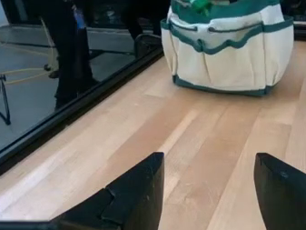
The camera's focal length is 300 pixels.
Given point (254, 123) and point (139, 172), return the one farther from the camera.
Point (254, 123)
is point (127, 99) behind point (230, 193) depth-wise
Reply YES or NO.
YES
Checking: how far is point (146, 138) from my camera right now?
36.4 cm
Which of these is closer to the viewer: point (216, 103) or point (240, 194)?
Point (240, 194)
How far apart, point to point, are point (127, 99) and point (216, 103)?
13.6 cm
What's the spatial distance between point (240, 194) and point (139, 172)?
20.8 cm
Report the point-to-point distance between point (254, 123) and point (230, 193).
12.5 cm
